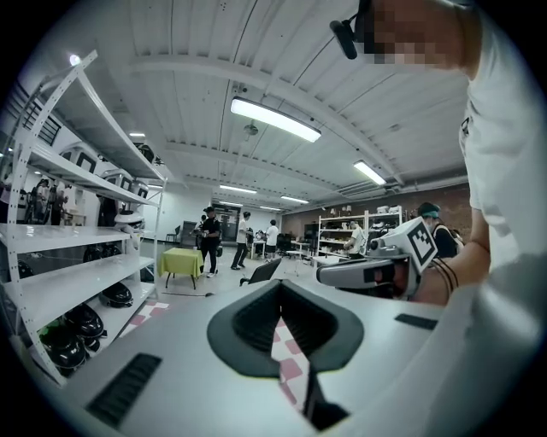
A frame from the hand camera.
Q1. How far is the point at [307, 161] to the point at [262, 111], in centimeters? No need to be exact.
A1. My estimate is 187 cm.

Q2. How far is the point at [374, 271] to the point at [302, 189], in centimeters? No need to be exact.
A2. My estimate is 463 cm.

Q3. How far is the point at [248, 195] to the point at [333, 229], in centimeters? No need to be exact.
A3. My estimate is 338 cm.

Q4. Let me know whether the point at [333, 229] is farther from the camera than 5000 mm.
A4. No

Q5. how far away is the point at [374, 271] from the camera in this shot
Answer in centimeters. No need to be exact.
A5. About 15 cm.

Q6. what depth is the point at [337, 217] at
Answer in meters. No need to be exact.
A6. Depth: 4.24 m.

